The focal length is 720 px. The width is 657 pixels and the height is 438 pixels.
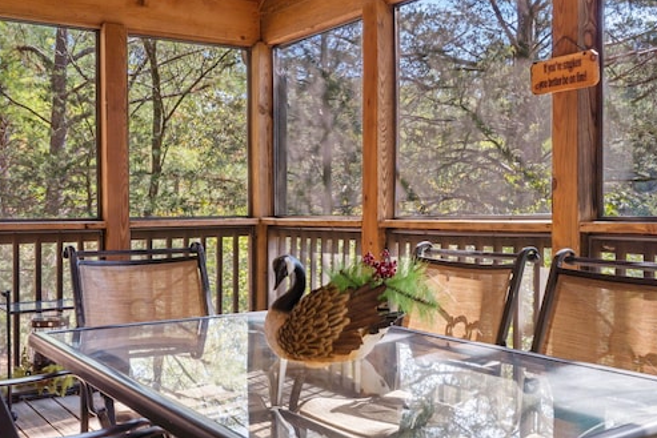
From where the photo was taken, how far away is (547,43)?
10.3 ft

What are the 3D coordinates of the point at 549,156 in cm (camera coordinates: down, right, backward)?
(-28, 97, -312)

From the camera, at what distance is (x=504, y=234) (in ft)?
10.9

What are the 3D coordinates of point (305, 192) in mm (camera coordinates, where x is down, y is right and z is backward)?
(-180, -152, -4843)

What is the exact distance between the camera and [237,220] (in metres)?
5.01

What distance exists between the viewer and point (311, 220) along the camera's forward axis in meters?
4.63

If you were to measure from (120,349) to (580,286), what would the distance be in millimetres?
1354

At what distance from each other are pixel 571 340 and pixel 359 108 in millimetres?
2482

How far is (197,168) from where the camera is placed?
488cm

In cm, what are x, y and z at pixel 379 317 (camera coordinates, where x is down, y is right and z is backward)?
(24, 12, -173)

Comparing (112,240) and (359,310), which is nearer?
(359,310)

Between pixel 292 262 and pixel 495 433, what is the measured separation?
774 mm

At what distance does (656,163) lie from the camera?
274 cm

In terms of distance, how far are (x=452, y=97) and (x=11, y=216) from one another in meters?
2.66

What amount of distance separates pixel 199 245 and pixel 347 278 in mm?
1405

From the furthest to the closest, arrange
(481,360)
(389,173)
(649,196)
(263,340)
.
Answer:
1. (389,173)
2. (649,196)
3. (263,340)
4. (481,360)

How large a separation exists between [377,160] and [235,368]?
235 centimetres

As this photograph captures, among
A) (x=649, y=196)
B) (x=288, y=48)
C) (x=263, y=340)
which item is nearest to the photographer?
(x=263, y=340)

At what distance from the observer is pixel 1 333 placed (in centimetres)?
437

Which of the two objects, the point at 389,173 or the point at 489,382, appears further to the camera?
the point at 389,173

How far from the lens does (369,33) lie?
4043mm

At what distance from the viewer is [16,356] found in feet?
14.1

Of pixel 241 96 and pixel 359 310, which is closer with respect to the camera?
pixel 359 310
